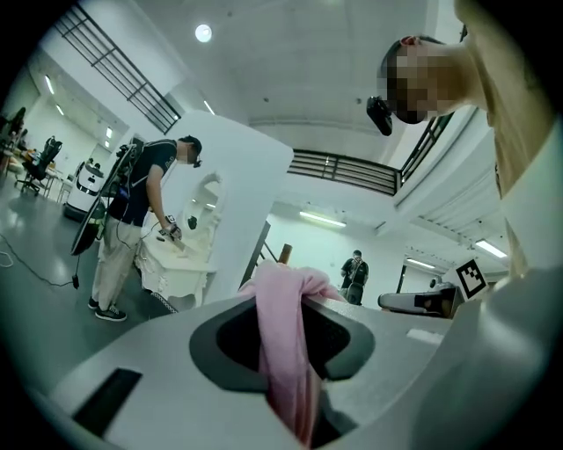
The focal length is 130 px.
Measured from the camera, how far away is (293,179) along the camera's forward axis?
287.7cm

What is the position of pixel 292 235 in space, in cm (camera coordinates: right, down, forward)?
(32.9, 22.2, 376.3)

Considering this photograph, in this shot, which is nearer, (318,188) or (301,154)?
(318,188)

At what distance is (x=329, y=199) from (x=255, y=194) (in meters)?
1.940

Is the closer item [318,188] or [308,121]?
[318,188]

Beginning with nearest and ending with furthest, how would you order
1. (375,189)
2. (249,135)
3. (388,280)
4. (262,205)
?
(262,205) → (249,135) → (375,189) → (388,280)

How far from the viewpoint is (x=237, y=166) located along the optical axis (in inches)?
51.68

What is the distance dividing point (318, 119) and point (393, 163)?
10.272 feet

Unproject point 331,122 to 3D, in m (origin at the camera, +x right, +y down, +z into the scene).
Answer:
(1.864, -3.901, 4.015)

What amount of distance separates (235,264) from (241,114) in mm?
6486

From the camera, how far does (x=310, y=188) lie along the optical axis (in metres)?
2.756

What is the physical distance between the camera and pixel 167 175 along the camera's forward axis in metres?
1.668

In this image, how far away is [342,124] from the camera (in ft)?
12.761

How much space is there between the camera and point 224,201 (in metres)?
1.188

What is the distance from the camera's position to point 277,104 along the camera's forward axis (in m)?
3.890

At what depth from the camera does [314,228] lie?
12.105 feet

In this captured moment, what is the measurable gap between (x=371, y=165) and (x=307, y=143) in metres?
3.629
